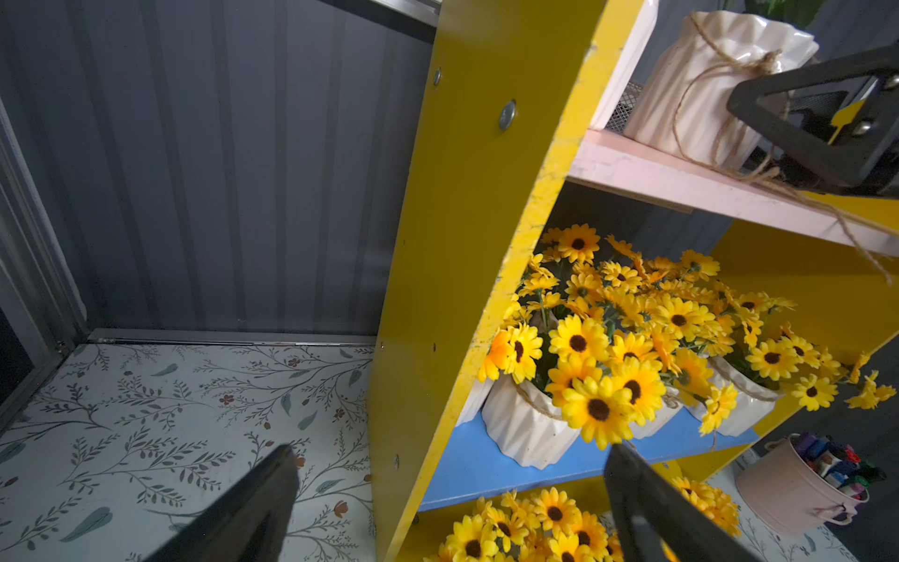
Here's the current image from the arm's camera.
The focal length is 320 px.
Query: Would lining up on the blue board at (475, 471) mean heading right? (Y/N)
Result: Y.
Query: Tool tip moves 16 cm along its heading. Still short of the blue board at (475, 471) afterwards? (Y/N)
Result: N.
Query: how far is the sunflower pot at (532, 436) off the gripper centerline, left or right?
Result: Right by 7.3 cm.
Query: How far is the sunflower pot at (532, 436) beyond where the jaws currently end, along the gripper axis?
Result: 12.7 cm.
